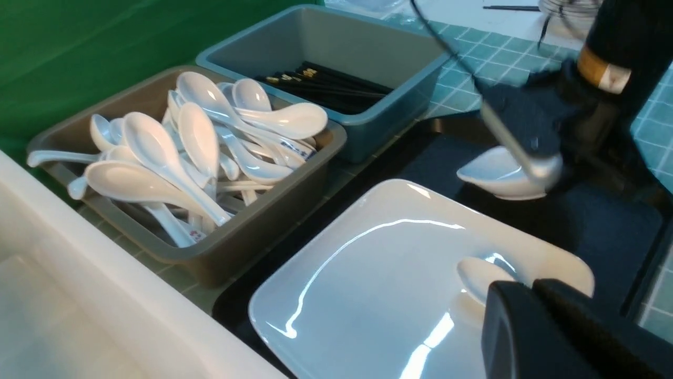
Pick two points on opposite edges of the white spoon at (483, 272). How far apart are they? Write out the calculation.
Real size: about 3.6 cm
Endpoints: (464, 286), (495, 265)
Apparent size = sqrt((495 - 464)^2 + (286 - 265)^2) = 37 px
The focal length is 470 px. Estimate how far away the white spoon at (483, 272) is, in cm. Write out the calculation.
Depth = focal length * real size / apparent size = 470 * 3.6 / 37 = 45.7 cm
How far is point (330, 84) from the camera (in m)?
0.722
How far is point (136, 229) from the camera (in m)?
0.409
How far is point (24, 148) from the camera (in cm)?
53.7
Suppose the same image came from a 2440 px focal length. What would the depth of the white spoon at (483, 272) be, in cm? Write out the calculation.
Depth = focal length * real size / apparent size = 2440 * 3.6 / 37 = 237.4 cm
